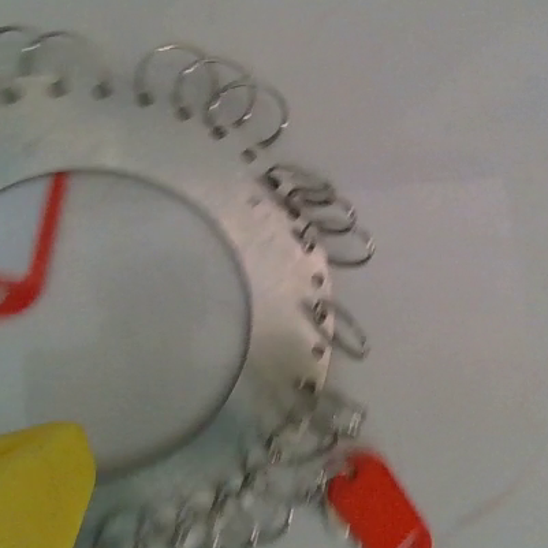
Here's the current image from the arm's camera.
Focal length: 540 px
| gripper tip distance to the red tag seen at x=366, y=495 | 8.8 centimeters |
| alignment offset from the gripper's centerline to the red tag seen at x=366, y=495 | right by 0.3 centimeters, down by 7.2 centimeters |
